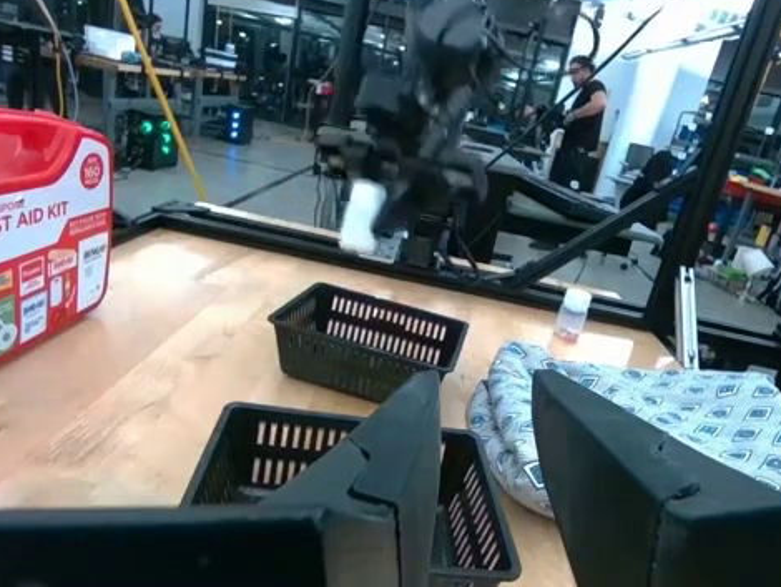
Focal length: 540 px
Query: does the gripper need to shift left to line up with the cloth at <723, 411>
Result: No.
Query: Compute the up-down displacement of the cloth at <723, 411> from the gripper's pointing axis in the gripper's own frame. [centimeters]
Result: Down: 21 cm.
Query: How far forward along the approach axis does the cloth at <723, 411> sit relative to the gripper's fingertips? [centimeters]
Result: Roughly 31 cm.
